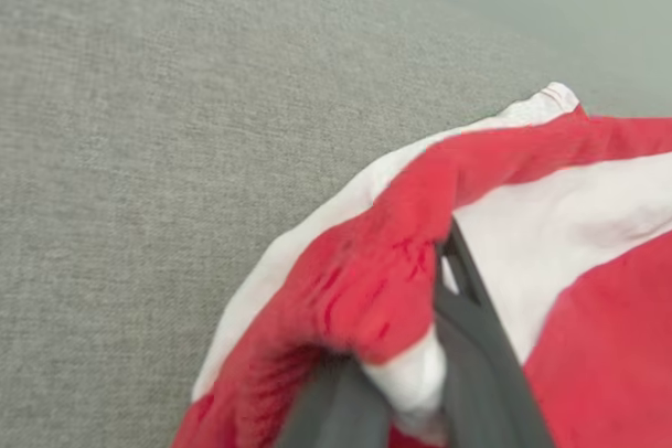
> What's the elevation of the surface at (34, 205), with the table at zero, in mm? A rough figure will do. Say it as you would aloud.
zero millimetres
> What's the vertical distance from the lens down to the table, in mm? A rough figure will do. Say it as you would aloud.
one hundred thirty-five millimetres
